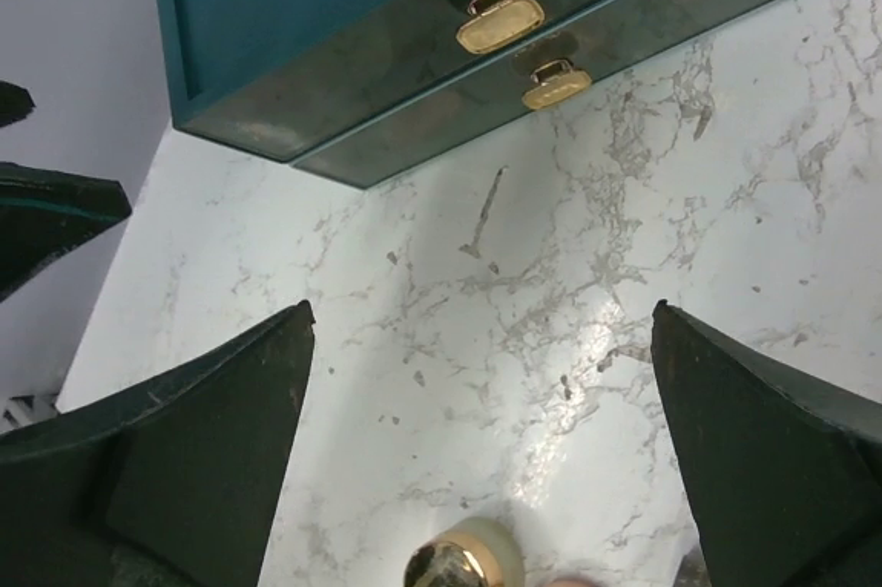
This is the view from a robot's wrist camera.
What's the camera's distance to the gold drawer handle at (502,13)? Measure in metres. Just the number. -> 0.261
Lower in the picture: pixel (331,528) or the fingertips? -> Pixel (331,528)
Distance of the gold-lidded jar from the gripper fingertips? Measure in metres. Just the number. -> 0.232
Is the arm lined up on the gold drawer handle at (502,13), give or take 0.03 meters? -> Yes
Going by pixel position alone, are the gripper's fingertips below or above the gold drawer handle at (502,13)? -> Below
